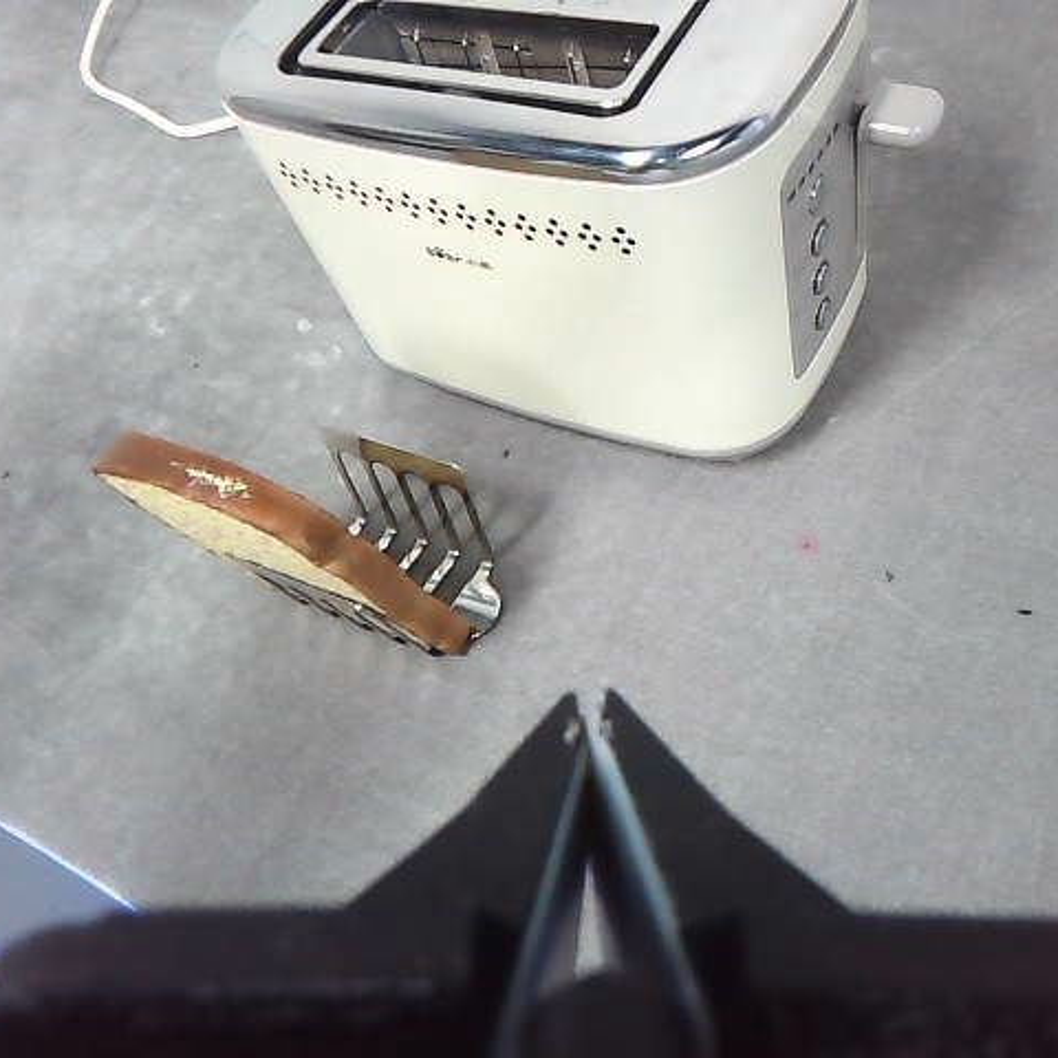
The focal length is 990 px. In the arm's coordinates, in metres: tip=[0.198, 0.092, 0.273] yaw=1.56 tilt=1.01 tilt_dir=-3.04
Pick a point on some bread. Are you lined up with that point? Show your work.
Bread: pixel (243, 516)
Spot straight below the gripper: below the image
Error right in the image ≈ -0.140 m
Error up in the image ≈ 0.148 m
Image right, in the arm's axes = (cos(yaw), sin(yaw)) = (cos(1.56), sin(1.56)) = (0.011, 1.000)
Image up, in the arm's axes = (-sin(yaw), cos(yaw)) = (-1.000, 0.011)
Move = error right × image right + error up × image up = -0.140 × (0.011, 1.000) + 0.148 × (-1.000, 0.011) = (-0.150, -0.138) m
New position = tip + move = (0.198, 0.092) + (-0.150, -0.138) = (0.048, -0.046) m
Length of the move = √((-0.150)² + (-0.138)²) = 0.204 m
Lined up (within 0.02 m)? 0.204 ≥ 0.02, so no
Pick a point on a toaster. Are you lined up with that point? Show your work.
Toaster: pixel (580, 210)
Spot straight below the gripper: below the image
Error right in the image ≈ -0.022 m
Error up in the image ≈ 0.246 m
Image right, in the arm's axes = (cos(yaw), sin(yaw)) = (cos(1.56), sin(1.56)) = (0.011, 1.000)
Image up, in the arm's axes = (-sin(yaw), cos(yaw)) = (-1.000, 0.011)
Move = error right × image right + error up × image up = -0.022 × (0.011, 1.000) + 0.246 × (-1.000, 0.011) = (-0.246, -0.019) m
New position = tip + move = (0.198, 0.092) + (-0.246, -0.019) = (-0.048, 0.073) m
Length of the move = √((-0.246)² + (-0.019)²) = 0.247 m
Lined up (within 0.02 m)? 0.247 ≥ 0.02, so no
